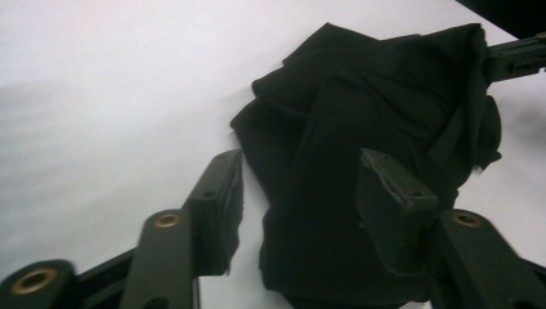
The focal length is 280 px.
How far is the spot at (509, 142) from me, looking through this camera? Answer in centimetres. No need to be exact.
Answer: 28 cm
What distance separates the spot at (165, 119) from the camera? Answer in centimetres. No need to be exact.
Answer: 20 cm
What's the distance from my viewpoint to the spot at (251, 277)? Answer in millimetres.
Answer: 152 mm
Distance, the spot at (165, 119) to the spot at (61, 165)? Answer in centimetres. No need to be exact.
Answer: 7 cm
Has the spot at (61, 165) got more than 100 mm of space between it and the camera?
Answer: yes
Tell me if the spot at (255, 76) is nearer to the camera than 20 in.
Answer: yes
